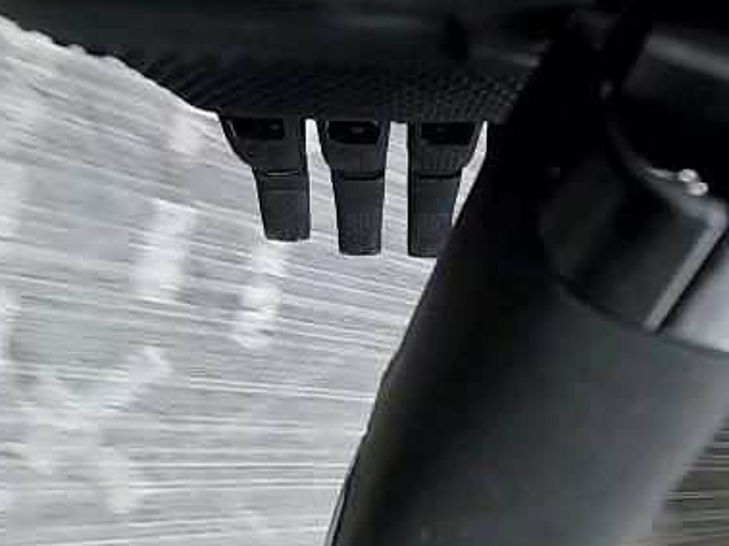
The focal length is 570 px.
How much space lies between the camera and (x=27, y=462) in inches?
22.12

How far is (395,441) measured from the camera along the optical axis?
0.066 meters

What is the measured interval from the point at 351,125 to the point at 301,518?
0.684m

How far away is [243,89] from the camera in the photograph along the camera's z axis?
7.8 cm

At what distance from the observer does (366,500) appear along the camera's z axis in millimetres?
72

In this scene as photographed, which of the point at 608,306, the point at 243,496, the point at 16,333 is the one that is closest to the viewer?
the point at 608,306

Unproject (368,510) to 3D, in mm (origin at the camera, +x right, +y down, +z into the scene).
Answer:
(1, 30, 72)

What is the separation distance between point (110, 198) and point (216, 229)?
11.0cm

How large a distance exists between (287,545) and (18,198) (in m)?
0.479

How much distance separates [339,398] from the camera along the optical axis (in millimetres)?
741

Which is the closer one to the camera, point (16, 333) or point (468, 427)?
point (468, 427)

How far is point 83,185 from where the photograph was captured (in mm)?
586

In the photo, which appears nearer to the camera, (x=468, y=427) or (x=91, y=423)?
(x=468, y=427)

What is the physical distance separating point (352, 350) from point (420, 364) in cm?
69.8

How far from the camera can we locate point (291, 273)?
71.0 centimetres

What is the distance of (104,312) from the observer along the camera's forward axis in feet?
1.968

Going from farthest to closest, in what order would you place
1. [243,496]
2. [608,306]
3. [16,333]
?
[243,496]
[16,333]
[608,306]

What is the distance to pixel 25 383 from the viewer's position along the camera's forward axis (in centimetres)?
56.2

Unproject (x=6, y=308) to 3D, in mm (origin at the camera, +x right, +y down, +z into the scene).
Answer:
(-330, 34, 554)

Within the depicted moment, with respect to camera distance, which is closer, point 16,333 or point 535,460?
point 535,460

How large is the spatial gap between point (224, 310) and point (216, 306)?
10 millimetres

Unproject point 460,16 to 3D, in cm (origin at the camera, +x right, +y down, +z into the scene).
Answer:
(0.9, -2.3, 5.2)
